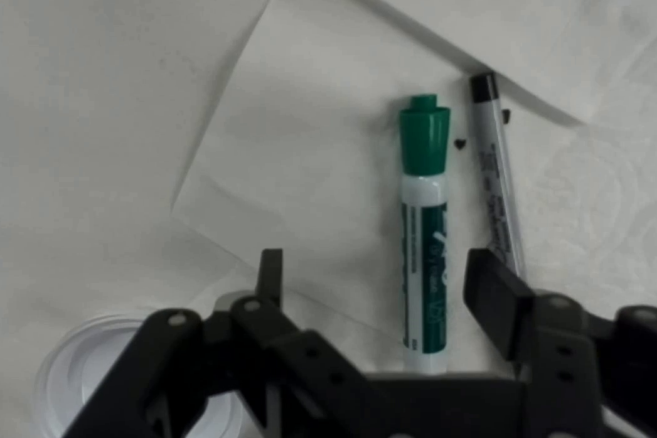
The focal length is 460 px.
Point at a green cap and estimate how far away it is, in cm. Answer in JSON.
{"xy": [426, 139], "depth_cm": 16.6}
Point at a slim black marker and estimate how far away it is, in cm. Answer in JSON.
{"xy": [494, 169], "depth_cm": 17.6}
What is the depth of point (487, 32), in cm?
16.5
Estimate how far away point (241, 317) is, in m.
0.116
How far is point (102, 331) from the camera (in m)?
0.213
